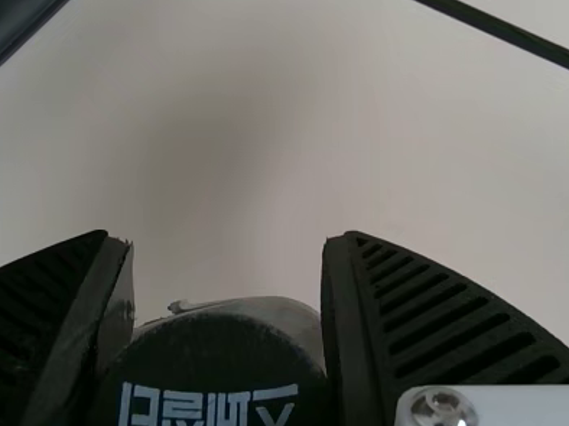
**Question:** Could you estimate how far point (332, 3) is from the camera? Round it. Reply in plain English.
**Answer:** It's roughly 0.35 metres from the lens.

**Question:** Depth reading at point (441, 244)? Round it. Reply in plain English.
**Answer:** 0.29 metres from the camera.

**Question:** Point (35, 364): less than 0.2 metres from camera? Reply YES or NO.
**Answer:** YES.

**Question:** What's the distance between point (223, 117) and point (35, 364)? Round it. Reply in plain English.
**Answer:** It comes to 0.24 metres.

**Question:** how much behind point (223, 117) is point (490, 31)
Round it. Reply in plain English.
**Answer:** 0.05 metres more distance.

**Question:** How far away from the viewer does point (540, 44) sit? Round it. Reply in plain English.
**Answer:** Close to 0.36 metres.

